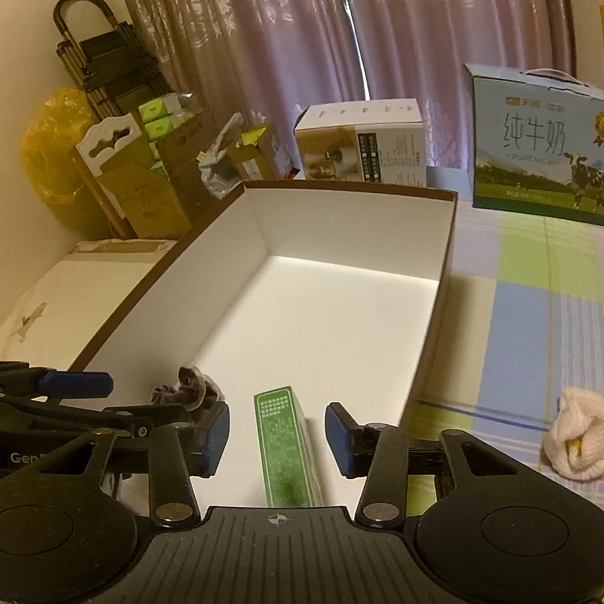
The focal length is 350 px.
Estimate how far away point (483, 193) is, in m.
0.41
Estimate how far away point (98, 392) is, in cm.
22.5
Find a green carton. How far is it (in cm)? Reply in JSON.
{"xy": [292, 485], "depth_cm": 21.0}
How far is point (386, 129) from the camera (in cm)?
39.6
